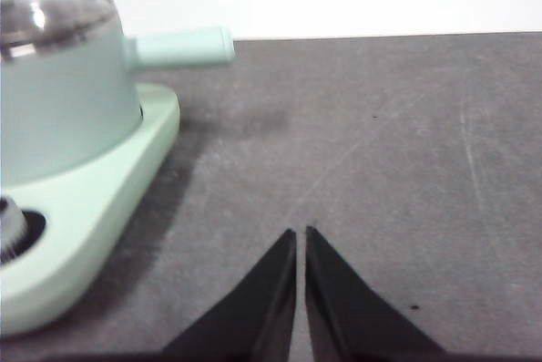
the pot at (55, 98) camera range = 0.263 m
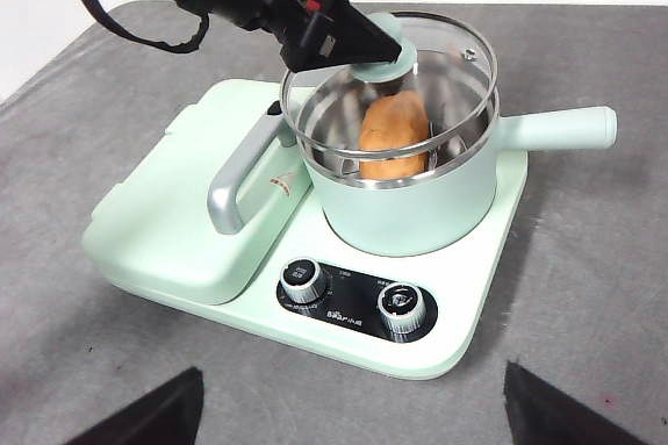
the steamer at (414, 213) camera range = 0.383 m
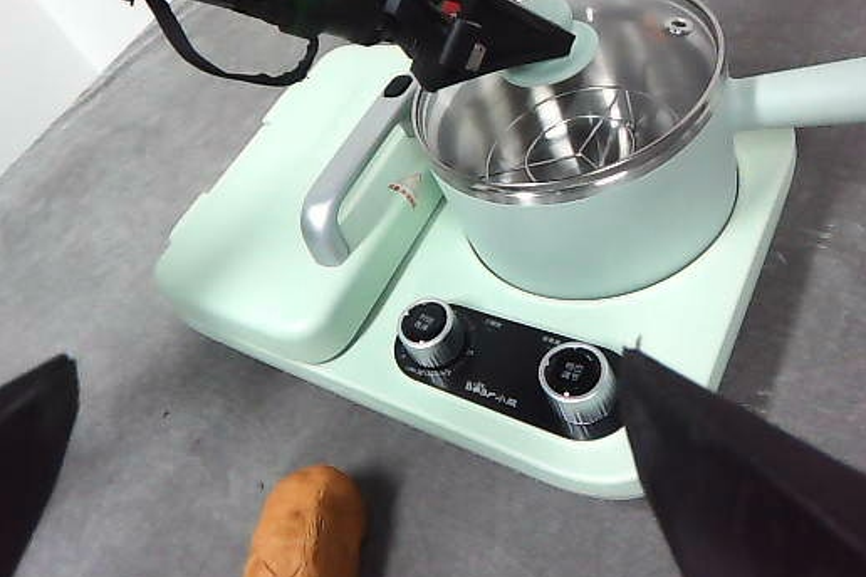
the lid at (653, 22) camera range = 0.393 m
